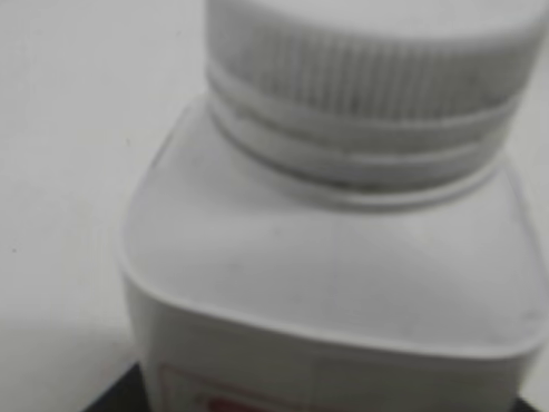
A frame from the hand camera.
- Compute the depth of the spot at x=169, y=26 in camera coordinates. [millimetres]
= 318
- Can you measure the spot at x=80, y=268 to the spot at x=188, y=272? [millimetres]
= 35
- Looking at this photo, would you say the spot at x=123, y=81 is nearer to the camera than the spot at x=80, y=268? Reply YES or NO.
= NO.
- What is the distance between the camera and the spot at x=48, y=332? [millimetres]
= 156
- How far away does the spot at x=17, y=356 sit from the point where this was shot? [millimetres]
= 150
- From the spot at x=123, y=81, how far is the spot at x=17, y=356? [millimetres]
= 154
- Please tell me the depth of the spot at x=188, y=272 as seen from the camera. [millimetres]
= 170
